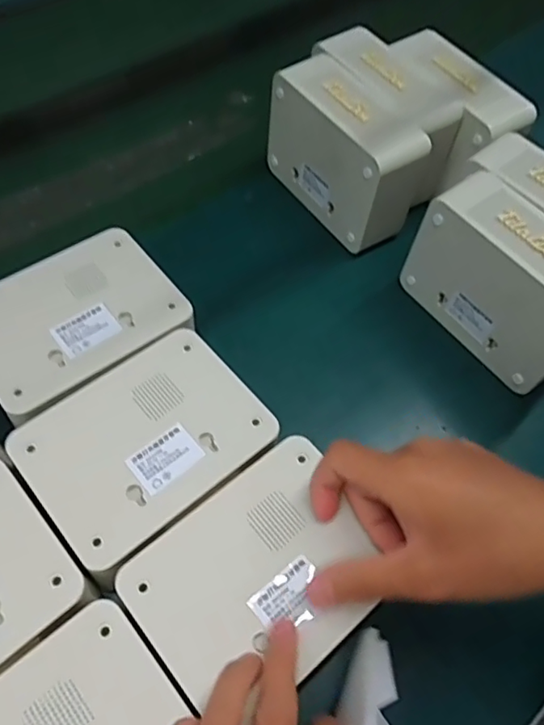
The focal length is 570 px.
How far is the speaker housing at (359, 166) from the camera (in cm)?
49.6
